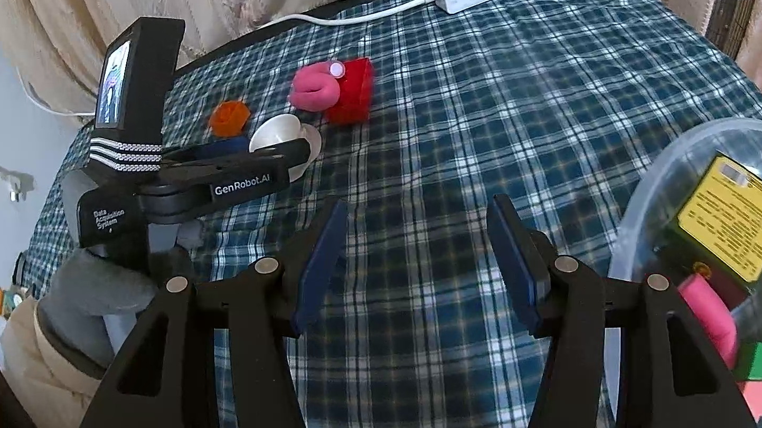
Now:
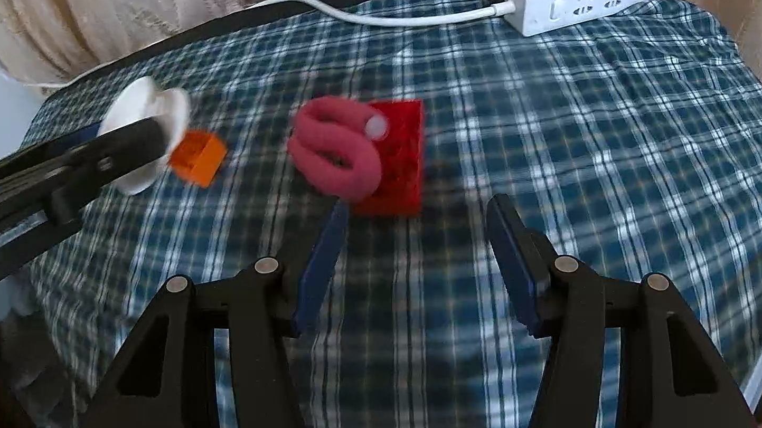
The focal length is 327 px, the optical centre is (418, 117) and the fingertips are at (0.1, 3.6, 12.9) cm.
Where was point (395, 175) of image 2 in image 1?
[349, 94]
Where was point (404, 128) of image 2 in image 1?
[357, 70]
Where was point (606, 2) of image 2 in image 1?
out of view
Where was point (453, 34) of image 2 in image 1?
[400, 21]
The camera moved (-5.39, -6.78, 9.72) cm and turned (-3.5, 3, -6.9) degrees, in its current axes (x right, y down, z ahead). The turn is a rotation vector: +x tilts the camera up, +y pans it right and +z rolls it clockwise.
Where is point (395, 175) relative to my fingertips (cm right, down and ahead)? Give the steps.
In image 1: (349, 94)
Lens distortion: small
With the camera's turn undone = (349, 94) rotated by (3.5, -3, 6.9) degrees = (335, 64)
Shift in y = 64 - 175 = -111 px
Pixels from centre = 64 - 117 = -53 px
Depth = (focal length * move down - pixels from centre * move ahead) / shift = (327 * (-6.78) - (-53) * 9.72) / (-111) = (-2217.06 - (-515.16)) / (-111) = -1701.9 / (-111) = 15.3 cm
Right of the camera = (x - centre x) * depth / focal length = (395 - 418) * 15.3 / 327 = -1.1 cm
Down from the camera = (y - centre y) * depth / focal length = (175 - 117) * 15.3 / 327 = 2.7 cm
Offset = (right, down, depth) - fingertips = (-1.1, 2.7, 15.3) - (0.1, 3.6, 12.9) = (-1.2, -0.9, 2.4) cm
Between the fingers? no
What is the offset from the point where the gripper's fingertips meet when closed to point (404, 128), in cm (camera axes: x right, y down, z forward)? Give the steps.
In image 1: (357, 70)
Lens distortion: small
With the camera's turn undone = (357, 70) rotated by (3.5, -3, 6.9) degrees = (346, 41)
Shift in y = 41 - 128 = -87 px
Pixels from centre = 41 - 117 = -76 px
Depth = (focal length * move down - pixels from centre * move ahead) / shift = (327 * (-6.78) - (-76) * 9.72) / (-87) = (-2217.06 - (-738.72)) / (-87) = -1478.34 / (-87) = 17.0 cm
Right of the camera = (x - centre x) * depth / focal length = (404 - 418) * 17.0 / 327 = -0.7 cm
Down from the camera = (y - centre y) * depth / focal length = (128 - 117) * 17.0 / 327 = 0.6 cm
Offset = (right, down, depth) - fingertips = (-0.7, 0.6, 17.0) - (0.1, 3.6, 12.9) = (-0.8, -3.0, 4.1) cm
Between the fingers? no
